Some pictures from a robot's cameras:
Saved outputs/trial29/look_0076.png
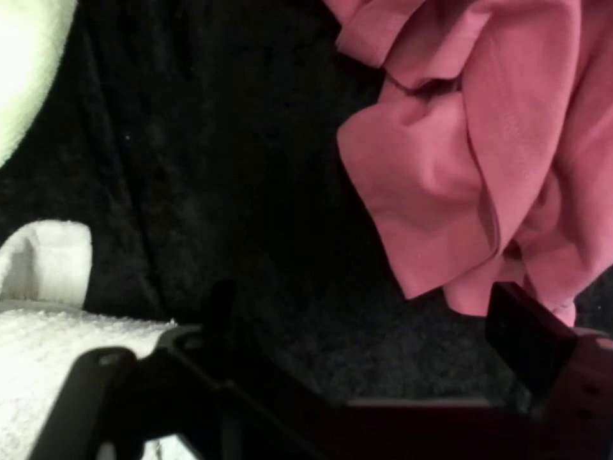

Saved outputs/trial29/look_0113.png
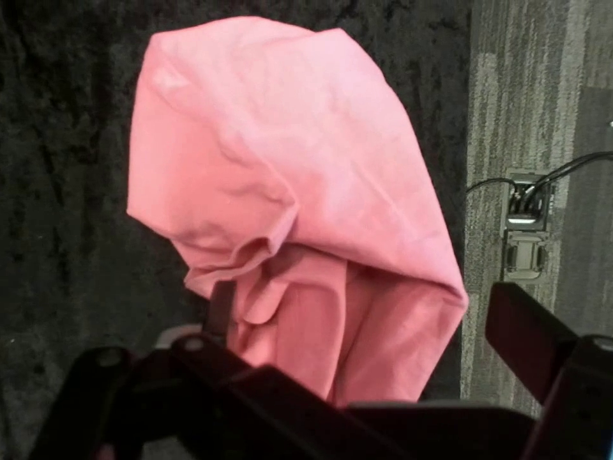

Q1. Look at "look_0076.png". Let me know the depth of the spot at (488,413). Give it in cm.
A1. approximately 9.6 cm

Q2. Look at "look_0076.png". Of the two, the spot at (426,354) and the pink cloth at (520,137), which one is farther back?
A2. the spot at (426,354)

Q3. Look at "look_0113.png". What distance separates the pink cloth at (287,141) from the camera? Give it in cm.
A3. approximately 21.6 cm

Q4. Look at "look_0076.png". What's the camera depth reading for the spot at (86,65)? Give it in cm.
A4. approximately 19.3 cm

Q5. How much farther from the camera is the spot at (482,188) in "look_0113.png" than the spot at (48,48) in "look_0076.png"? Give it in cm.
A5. 97.1 cm

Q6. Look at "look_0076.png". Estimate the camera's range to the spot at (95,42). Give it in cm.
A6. approximately 19.2 cm

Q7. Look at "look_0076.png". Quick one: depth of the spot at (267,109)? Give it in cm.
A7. approximately 20.9 cm

